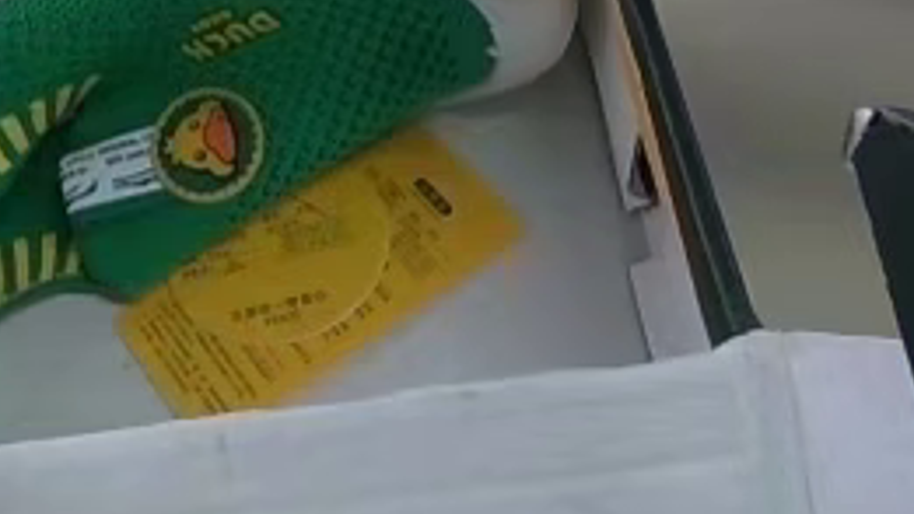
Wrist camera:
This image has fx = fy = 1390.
[request] What is the real-world size of the yellow tag seen at <316, 277> at its longest? Reply in plain English.
[reply] around 7 centimetres
